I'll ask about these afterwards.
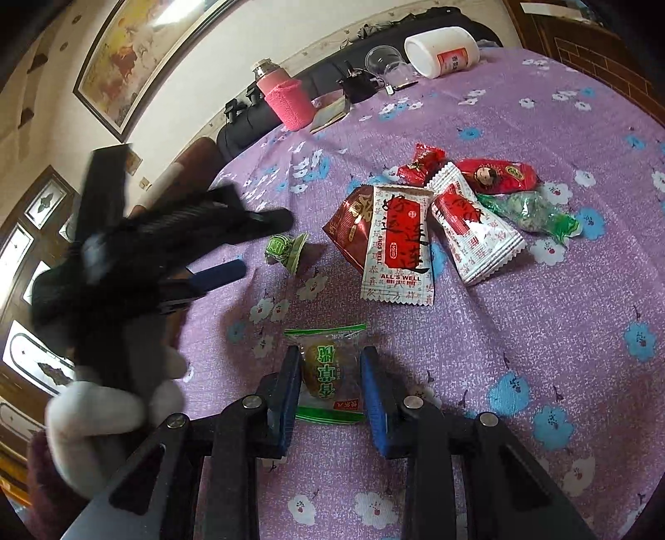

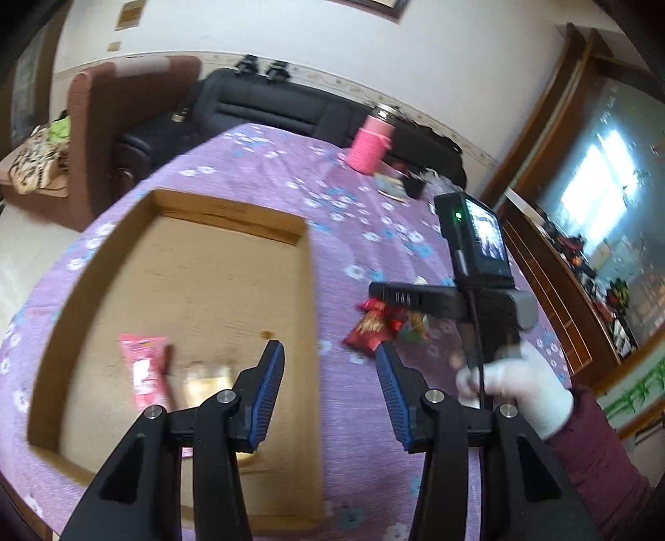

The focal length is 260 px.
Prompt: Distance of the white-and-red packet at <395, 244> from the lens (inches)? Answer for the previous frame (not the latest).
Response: 5.4

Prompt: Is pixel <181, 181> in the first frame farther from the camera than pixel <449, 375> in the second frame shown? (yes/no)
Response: yes

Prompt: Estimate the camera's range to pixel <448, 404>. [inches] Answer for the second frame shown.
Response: 2.8

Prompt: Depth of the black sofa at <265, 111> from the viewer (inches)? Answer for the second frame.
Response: 48.6

